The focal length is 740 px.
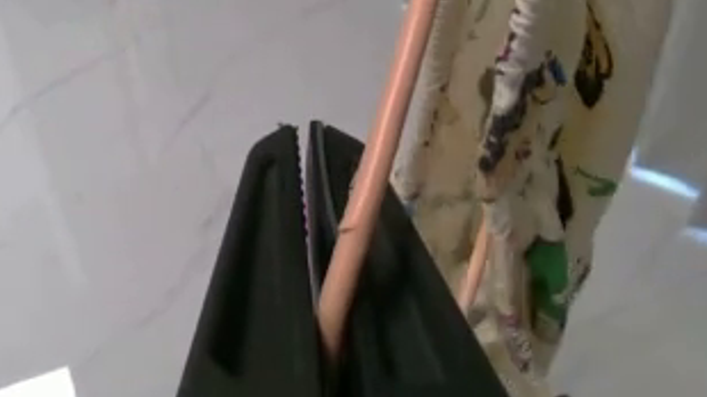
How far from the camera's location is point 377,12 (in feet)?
7.22

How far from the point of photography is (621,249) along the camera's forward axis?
61.26 inches

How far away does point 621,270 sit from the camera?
1518 mm

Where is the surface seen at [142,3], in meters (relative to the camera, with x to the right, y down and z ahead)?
(-0.677, -0.631, 2.300)

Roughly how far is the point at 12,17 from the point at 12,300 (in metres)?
1.24

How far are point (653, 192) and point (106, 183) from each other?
1197 mm

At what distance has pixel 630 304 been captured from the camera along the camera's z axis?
1.46 metres

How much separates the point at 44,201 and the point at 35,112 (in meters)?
0.37

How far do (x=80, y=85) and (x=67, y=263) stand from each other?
0.67 m

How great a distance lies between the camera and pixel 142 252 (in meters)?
1.52

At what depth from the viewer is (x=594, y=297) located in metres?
1.47

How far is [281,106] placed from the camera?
1.89 metres

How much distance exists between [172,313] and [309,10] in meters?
1.15

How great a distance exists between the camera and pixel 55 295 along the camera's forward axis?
56.49 inches

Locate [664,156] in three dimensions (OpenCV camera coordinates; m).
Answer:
(0.642, -0.091, 1.648)

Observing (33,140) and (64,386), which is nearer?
(64,386)

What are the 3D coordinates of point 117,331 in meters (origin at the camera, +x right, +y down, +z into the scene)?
(-0.449, 0.255, 1.375)

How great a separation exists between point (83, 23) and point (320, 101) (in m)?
0.88

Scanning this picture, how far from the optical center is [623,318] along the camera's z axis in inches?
56.59
